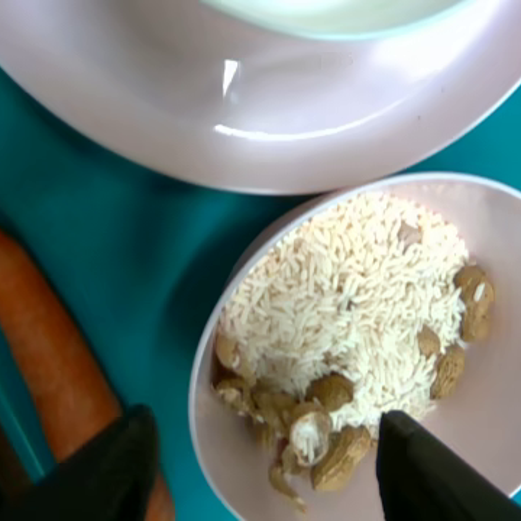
Which way must you shift to be aligned with the carrot at (75, 403): left or right? Answer in a sentence.
Answer: Pretty sure it's left.
Looking down the gripper's axis, how far ahead of the tips is the bowl at (501, 421)? Tell me briefly.
Answer: 2.0 in forward.
Determine the lateral and vertical displacement of the end effector required to align it with the plate at (256, 110) in the gripper frame. Answer in a sentence.
Answer: Shift 0.1 in left and 2.0 in up.
What distance lies between the rice at (333, 304) and the tips of the gripper? Tell me briefly.
Answer: Around 2.3 in, I'd say.
